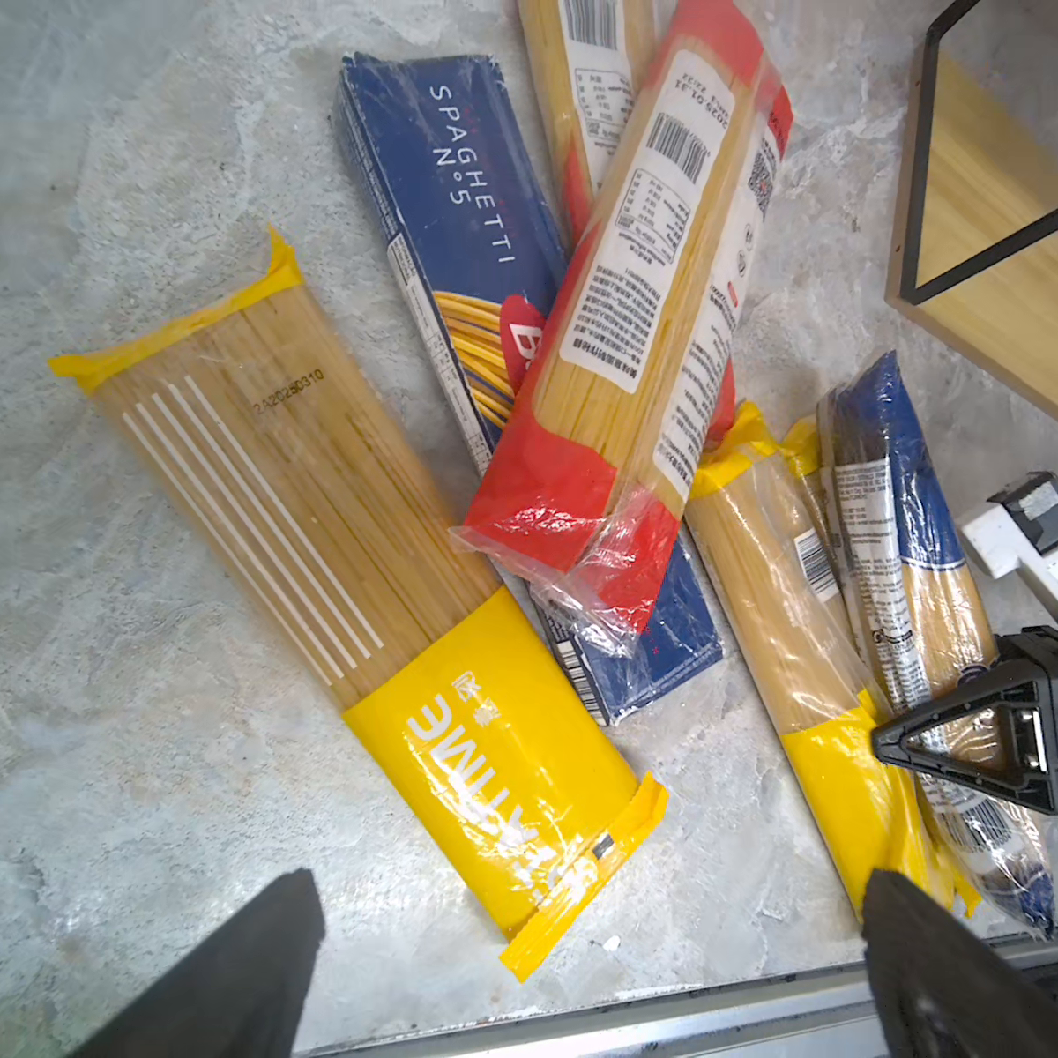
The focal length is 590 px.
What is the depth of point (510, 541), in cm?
21.5
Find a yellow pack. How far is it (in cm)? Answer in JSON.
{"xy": [507, 759], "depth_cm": 23.2}
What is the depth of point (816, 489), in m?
0.325
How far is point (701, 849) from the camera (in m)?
0.302
